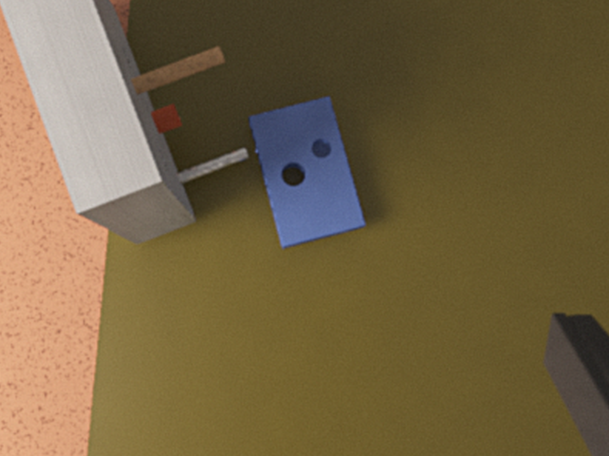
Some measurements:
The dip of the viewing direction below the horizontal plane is 83°.
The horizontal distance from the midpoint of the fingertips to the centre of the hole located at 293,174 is 9 cm.
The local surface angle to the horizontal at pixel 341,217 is 0°.
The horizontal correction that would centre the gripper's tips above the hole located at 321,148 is 11 cm.
